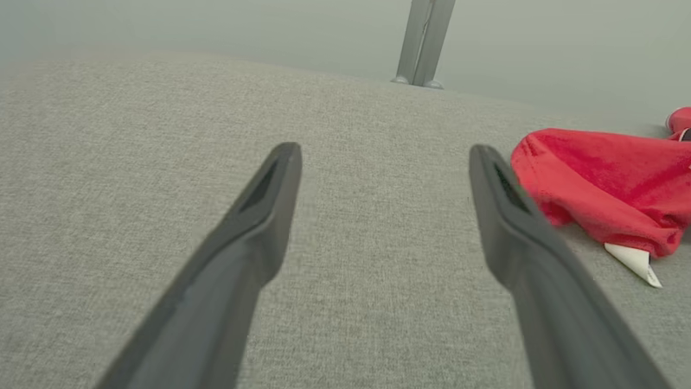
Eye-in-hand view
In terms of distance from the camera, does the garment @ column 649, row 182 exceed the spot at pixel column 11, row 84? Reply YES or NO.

NO

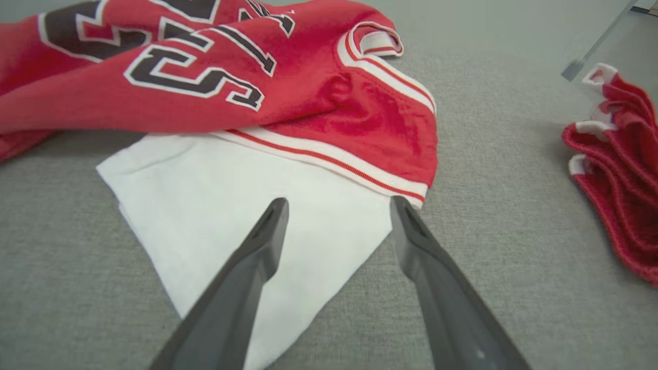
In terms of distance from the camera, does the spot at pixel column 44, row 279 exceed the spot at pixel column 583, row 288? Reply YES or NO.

NO

